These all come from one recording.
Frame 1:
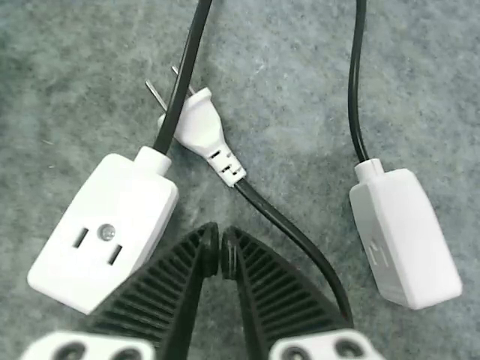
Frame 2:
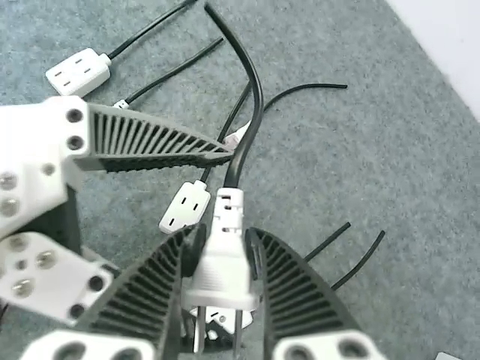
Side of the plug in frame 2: left.
